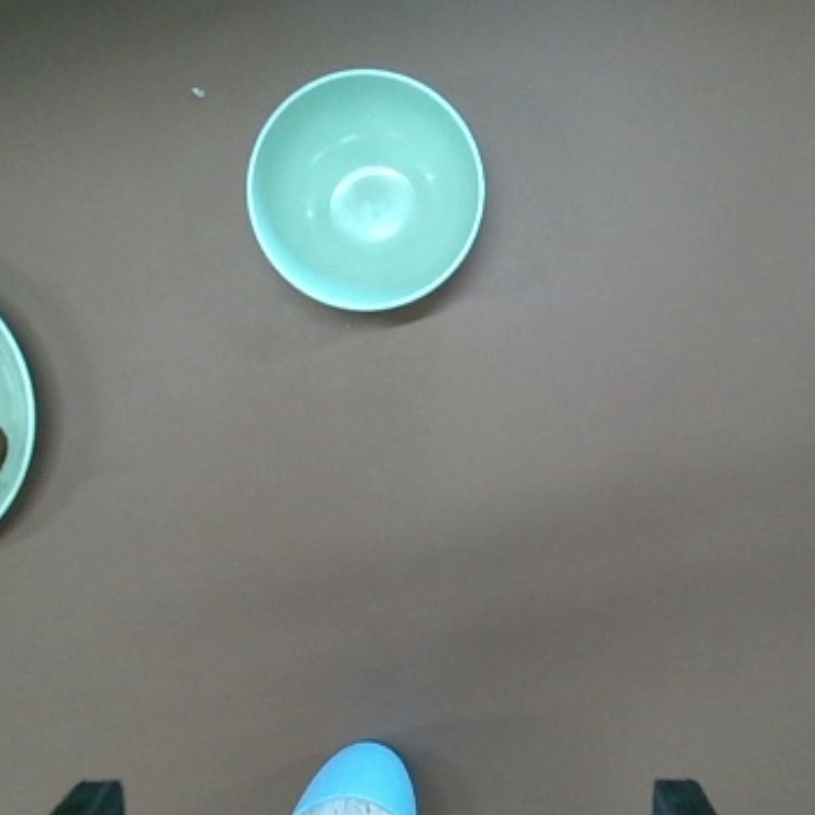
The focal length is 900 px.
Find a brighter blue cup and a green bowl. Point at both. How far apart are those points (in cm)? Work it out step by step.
Brighter blue cup: at (365, 769), depth ≈ 53.9 cm
Green bowl: at (365, 188), depth ≈ 54.5 cm
Offset across the image ≈ 35.3 cm
Depth offset = 54.5 - 53.9 = 0.6 cm
Distance = sqrt(offset across the image^2 + depth offset^2) = sqrt(35.3^2 + 0.6^2) = 35.3 cm
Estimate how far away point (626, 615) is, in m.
0.581
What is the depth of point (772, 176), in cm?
55.5
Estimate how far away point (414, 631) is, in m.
0.584
